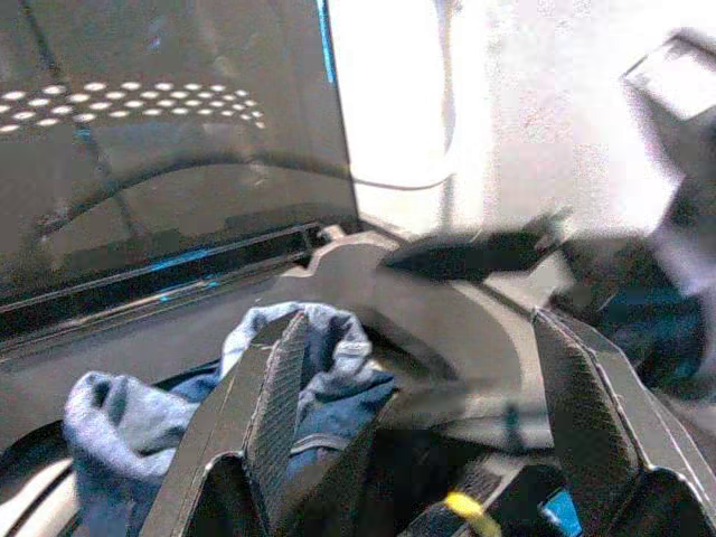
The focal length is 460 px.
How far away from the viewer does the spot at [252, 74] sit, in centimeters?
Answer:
Seen from the camera, the spot at [252, 74] lies at a depth of 40.2 cm.
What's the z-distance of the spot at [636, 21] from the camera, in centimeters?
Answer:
In camera coordinates, the spot at [636, 21] has a depth of 56.5 cm.
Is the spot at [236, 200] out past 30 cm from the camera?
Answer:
yes
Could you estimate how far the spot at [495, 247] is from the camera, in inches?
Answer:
Looking through the camera, the spot at [495, 247] is about 7.6 in away.
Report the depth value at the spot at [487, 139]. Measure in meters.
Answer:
The range from the camera to the spot at [487, 139] is 0.787 m.
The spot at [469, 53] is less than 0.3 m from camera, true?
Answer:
no
